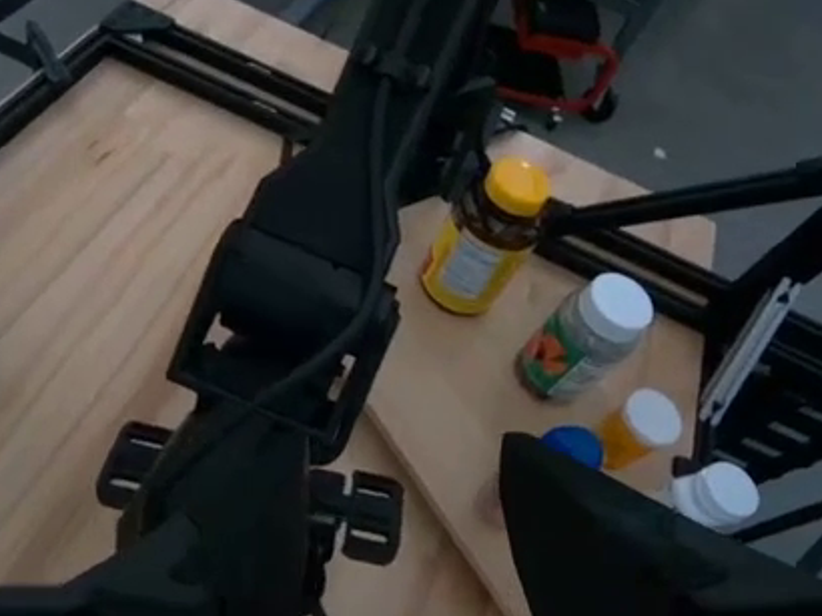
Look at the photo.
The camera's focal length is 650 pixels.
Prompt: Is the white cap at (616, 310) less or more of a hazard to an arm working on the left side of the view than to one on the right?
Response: Less

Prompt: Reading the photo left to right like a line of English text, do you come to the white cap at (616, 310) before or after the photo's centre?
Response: After

